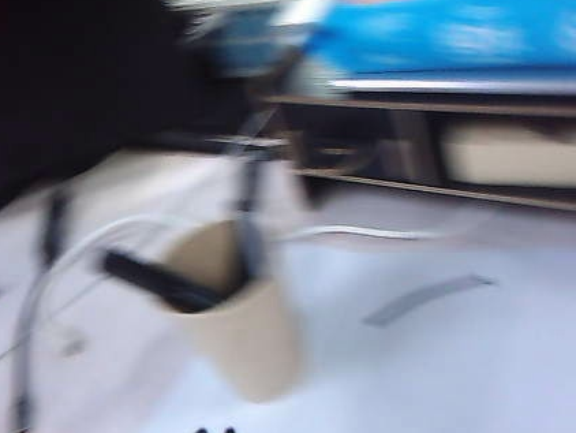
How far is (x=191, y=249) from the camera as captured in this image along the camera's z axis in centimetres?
36.9

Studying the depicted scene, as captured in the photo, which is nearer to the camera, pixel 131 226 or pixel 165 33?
pixel 165 33

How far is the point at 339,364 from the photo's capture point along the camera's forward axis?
1.243 feet

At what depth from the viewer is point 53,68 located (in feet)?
1.702

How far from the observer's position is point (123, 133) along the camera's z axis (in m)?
0.568

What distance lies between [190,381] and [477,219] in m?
0.224

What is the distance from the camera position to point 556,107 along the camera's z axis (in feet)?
1.084

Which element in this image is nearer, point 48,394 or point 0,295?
point 48,394

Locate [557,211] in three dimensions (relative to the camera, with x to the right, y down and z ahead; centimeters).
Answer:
(18.1, -0.4, 42.3)

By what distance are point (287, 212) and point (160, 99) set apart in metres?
0.158

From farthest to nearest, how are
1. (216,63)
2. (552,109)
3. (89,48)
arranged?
(216,63)
(89,48)
(552,109)

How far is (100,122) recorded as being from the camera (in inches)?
21.94

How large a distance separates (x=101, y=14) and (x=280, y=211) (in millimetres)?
215

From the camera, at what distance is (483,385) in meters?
0.342

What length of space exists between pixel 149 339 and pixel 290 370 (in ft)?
0.400

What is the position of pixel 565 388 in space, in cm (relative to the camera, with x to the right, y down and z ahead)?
(14.3, 8.9, 32.8)

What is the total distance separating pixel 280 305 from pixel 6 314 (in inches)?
11.17

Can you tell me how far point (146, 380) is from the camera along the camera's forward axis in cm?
41.4

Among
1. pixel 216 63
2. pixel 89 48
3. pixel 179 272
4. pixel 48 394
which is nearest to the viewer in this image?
pixel 179 272

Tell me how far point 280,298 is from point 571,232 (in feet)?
0.652

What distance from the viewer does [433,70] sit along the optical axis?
0.366 m

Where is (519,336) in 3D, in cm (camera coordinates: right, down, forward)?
(13.1, 6.8, 35.9)

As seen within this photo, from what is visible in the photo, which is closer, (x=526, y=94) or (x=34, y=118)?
(x=526, y=94)
